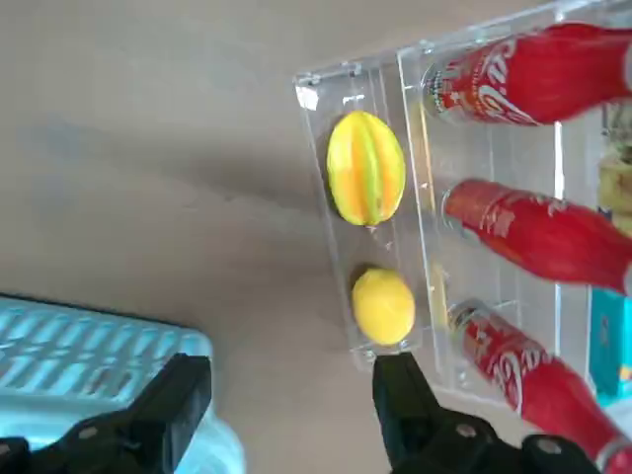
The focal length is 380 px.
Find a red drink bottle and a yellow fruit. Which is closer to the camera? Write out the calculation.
Red drink bottle: pixel (536, 78), depth ~ 18.9 cm
Yellow fruit: pixel (365, 155), depth ~ 32.3 cm
Depths: 18.9 < 32.3
Answer: red drink bottle
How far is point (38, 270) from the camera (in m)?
0.36
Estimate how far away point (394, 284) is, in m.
0.38
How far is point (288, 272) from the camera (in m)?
0.41
